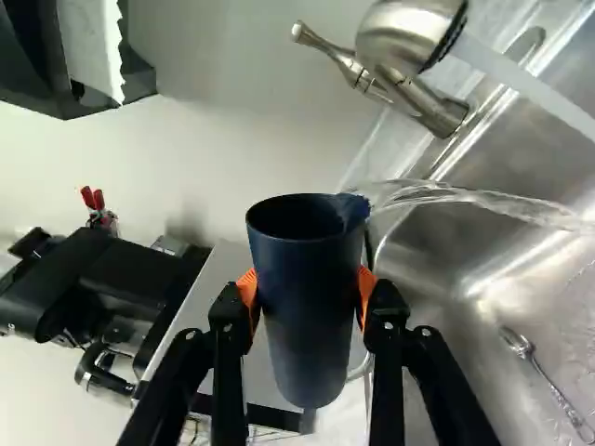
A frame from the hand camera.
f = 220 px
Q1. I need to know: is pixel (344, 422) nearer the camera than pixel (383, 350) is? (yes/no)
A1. No

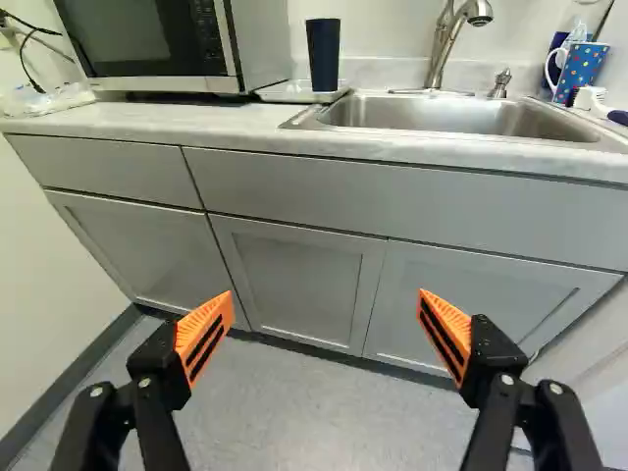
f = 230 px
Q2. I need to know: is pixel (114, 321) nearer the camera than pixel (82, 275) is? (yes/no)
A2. No

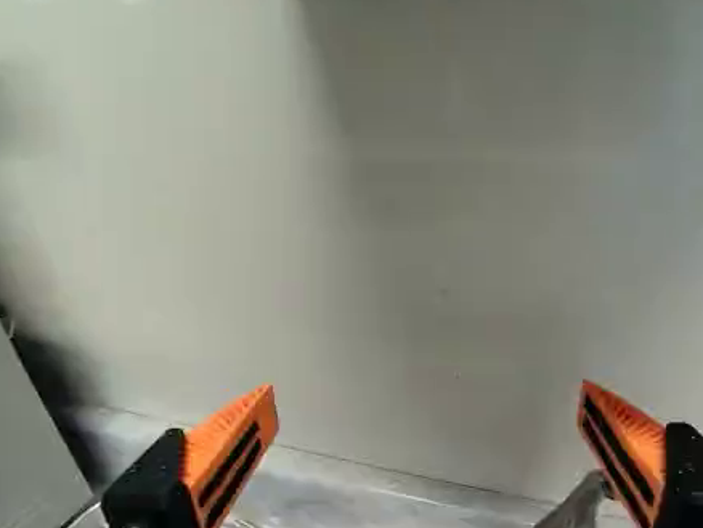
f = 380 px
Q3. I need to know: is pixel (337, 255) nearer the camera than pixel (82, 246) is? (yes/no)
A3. Yes

